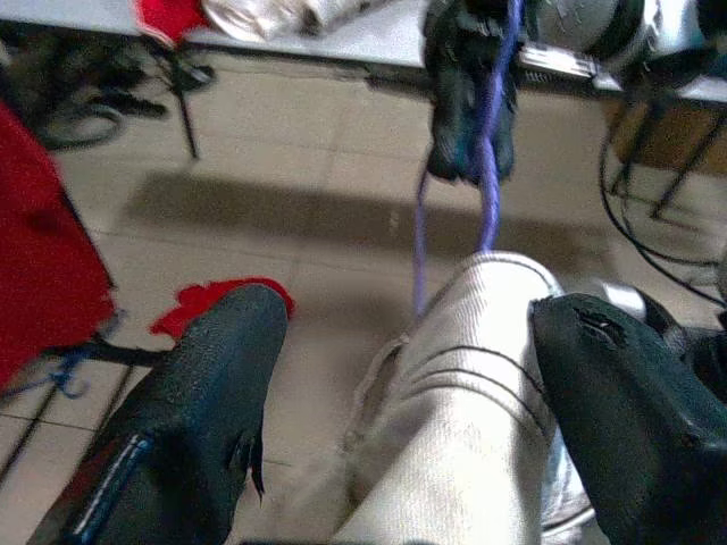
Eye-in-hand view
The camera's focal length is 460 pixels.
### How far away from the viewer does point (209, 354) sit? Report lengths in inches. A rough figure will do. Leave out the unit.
3

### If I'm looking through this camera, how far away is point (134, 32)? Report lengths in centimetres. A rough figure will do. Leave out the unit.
64

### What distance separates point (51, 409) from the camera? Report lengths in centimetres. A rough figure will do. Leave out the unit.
92

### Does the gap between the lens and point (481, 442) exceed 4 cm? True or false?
true

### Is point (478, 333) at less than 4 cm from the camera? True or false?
false

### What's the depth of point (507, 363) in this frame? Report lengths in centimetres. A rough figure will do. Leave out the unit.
9

